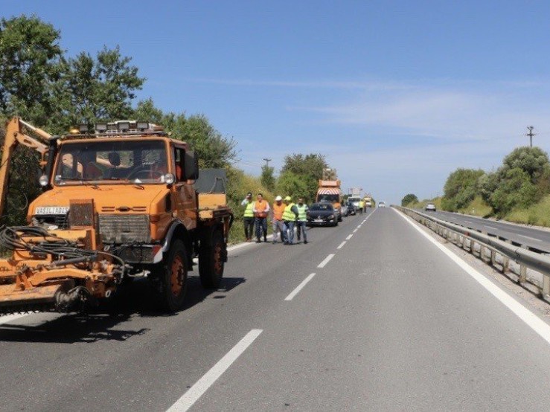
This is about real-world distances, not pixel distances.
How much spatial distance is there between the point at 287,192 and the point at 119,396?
5800 centimetres

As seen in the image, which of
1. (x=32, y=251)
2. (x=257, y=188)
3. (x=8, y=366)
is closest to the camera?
(x=8, y=366)

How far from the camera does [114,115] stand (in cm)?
2311

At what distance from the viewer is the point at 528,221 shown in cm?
4828

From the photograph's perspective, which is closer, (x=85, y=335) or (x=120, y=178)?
(x=85, y=335)

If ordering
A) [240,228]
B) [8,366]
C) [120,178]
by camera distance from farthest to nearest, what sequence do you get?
[240,228], [120,178], [8,366]

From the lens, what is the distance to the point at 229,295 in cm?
1007

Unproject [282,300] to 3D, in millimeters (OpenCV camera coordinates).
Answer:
(113, 1484, 9443)

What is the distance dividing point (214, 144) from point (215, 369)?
38.3 metres

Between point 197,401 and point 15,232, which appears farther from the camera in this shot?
point 15,232

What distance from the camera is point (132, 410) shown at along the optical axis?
4.47m

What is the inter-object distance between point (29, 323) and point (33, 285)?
1.38 meters

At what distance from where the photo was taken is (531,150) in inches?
3007

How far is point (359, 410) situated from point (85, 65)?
2156cm

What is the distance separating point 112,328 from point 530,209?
2059 inches

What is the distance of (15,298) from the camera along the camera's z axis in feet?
20.3

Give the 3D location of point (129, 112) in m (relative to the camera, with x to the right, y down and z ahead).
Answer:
(-5.85, -3.76, 24.18)

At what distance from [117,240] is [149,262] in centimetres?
54

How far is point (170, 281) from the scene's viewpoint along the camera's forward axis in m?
8.26

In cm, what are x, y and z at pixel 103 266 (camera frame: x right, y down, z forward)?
(-201, 71, 699)

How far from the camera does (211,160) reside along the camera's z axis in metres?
41.6

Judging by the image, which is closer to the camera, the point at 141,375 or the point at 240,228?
the point at 141,375

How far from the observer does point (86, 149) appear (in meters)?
8.83
